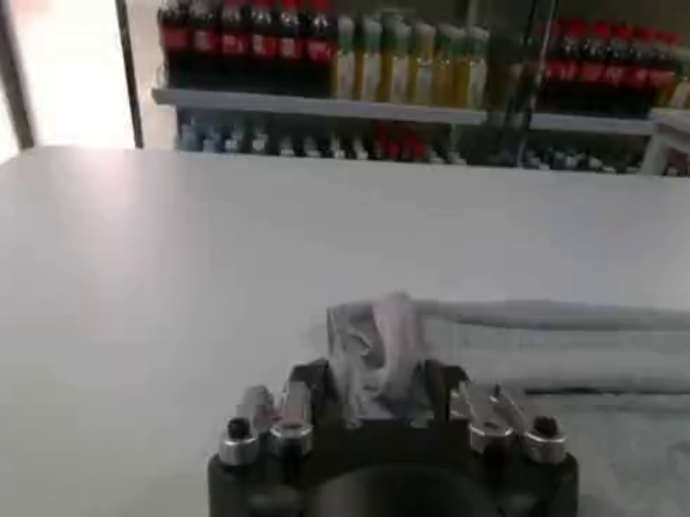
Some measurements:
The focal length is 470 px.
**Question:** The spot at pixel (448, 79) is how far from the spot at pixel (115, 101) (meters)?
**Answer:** 1.29 m

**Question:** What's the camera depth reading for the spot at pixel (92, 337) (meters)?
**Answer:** 0.24 m

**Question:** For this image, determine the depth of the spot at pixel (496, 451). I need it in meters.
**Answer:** 0.13 m

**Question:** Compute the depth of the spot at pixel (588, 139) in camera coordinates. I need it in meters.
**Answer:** 1.55 m

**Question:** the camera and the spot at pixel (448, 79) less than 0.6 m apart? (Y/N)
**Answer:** N

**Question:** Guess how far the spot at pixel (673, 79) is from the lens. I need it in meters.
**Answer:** 1.31 m

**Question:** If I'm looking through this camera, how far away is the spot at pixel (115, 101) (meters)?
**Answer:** 1.80 m

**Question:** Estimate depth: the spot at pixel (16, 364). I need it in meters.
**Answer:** 0.22 m

